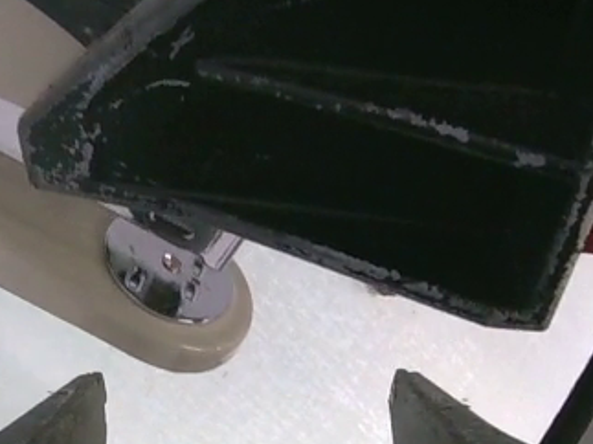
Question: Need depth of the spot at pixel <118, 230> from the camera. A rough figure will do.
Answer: 5 in.

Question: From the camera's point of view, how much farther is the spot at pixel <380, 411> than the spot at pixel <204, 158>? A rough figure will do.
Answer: 7 in.

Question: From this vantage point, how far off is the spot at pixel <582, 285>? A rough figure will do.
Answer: 15 in.

